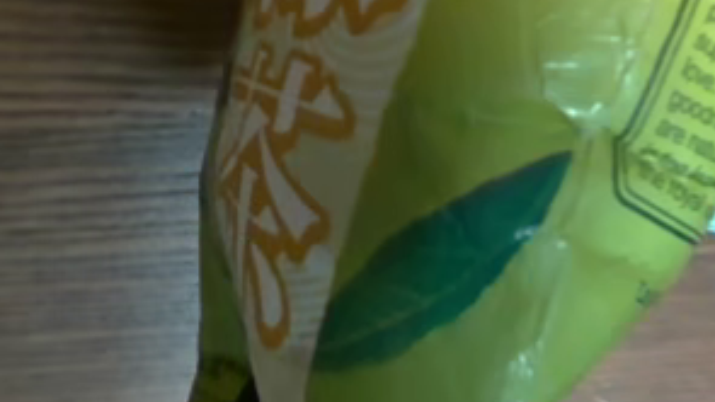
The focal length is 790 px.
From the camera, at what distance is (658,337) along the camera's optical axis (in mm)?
204

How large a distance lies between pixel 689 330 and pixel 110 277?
143 millimetres

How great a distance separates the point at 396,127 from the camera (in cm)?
6.3

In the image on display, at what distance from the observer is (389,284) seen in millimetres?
61

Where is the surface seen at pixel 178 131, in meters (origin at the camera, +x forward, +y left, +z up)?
(0.158, 0.036, 0.014)

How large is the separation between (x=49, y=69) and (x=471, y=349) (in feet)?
0.383

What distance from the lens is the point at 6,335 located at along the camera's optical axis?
6.96 inches

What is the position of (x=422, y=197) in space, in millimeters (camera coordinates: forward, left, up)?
(61, -5, 0)

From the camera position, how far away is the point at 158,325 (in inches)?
7.13

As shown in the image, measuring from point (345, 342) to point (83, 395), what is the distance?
5.75 inches

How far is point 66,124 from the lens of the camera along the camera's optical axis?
0.505 ft

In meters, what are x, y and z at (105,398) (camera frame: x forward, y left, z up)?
(0.190, 0.060, -0.047)

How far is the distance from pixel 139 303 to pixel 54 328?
0.066ft

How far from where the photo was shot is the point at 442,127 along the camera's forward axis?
61 mm

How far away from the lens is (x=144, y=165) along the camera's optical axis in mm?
161

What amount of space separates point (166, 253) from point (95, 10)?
0.180 ft

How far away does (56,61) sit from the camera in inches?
5.80

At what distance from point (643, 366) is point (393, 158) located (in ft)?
0.554
